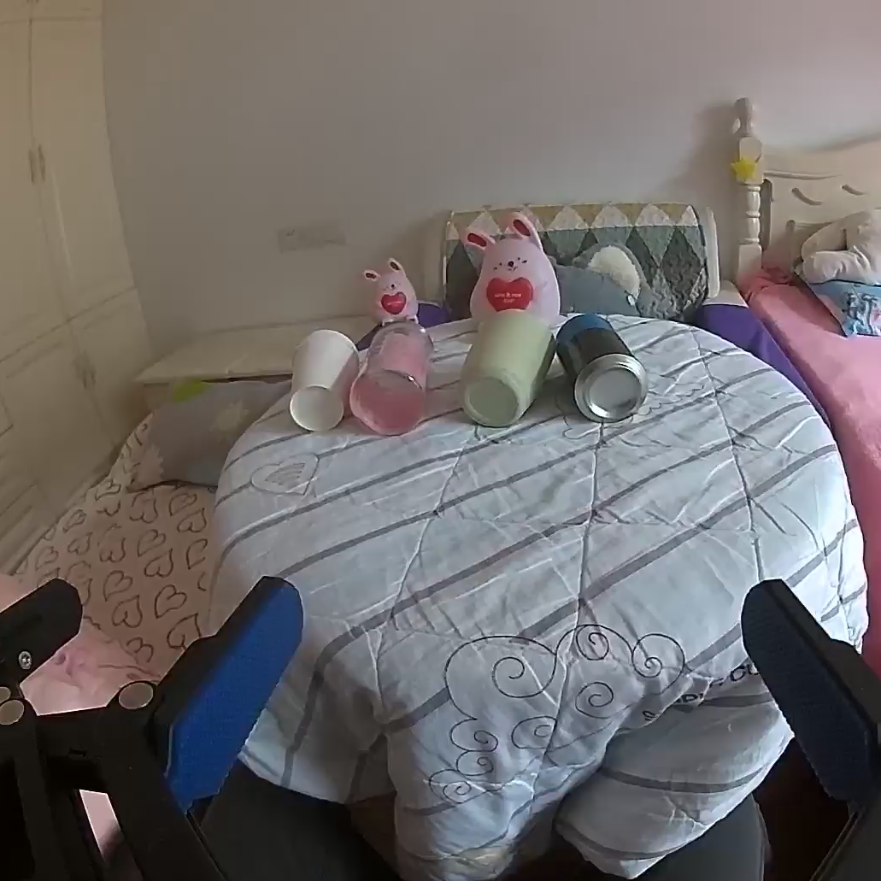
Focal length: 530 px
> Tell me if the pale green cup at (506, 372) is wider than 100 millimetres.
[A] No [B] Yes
[A]
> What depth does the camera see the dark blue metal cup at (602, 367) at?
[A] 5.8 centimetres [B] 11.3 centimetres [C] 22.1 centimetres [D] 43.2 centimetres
[D]
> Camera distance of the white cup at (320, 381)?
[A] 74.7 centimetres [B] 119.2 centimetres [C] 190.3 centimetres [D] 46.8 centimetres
[D]
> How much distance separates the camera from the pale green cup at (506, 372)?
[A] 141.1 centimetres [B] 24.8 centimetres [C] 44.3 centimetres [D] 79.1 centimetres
[C]
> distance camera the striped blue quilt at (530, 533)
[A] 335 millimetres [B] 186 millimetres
[A]
